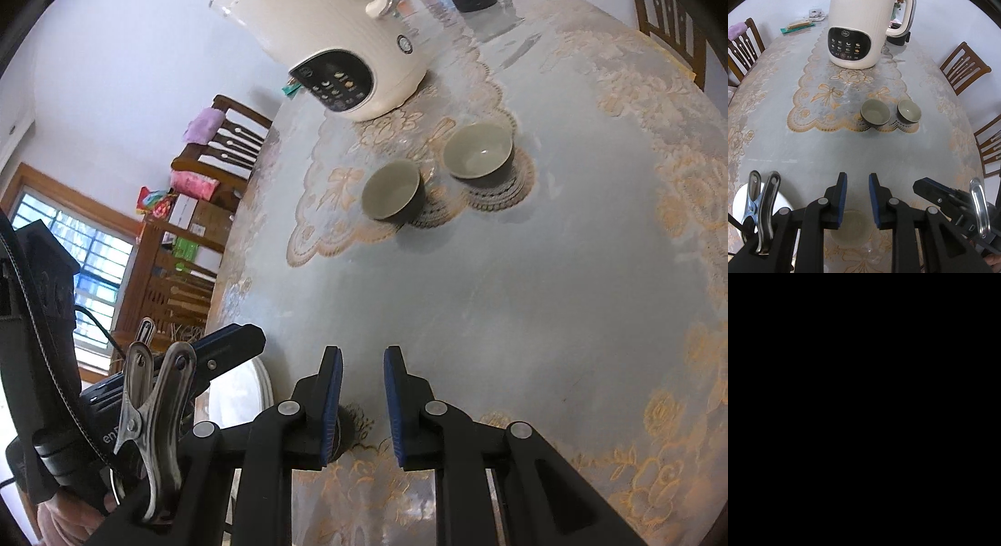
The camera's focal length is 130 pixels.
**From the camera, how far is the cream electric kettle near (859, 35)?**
225 millimeters

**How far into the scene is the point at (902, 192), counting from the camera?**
217 millimeters

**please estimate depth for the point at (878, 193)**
86 millimeters

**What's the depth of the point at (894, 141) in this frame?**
259 millimeters

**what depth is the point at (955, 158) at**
276 millimeters

